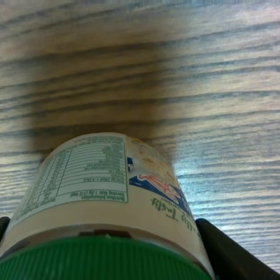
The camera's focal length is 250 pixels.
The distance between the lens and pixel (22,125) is 10.7cm.
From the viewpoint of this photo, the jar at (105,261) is 5.3cm away.
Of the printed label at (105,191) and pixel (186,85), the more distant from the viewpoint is pixel (186,85).
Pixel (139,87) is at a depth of 10.4cm.
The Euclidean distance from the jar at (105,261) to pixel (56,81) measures 7.4cm.
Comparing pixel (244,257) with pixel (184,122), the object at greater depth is pixel (184,122).
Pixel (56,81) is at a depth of 10.0cm.
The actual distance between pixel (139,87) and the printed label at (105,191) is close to 4.9cm.
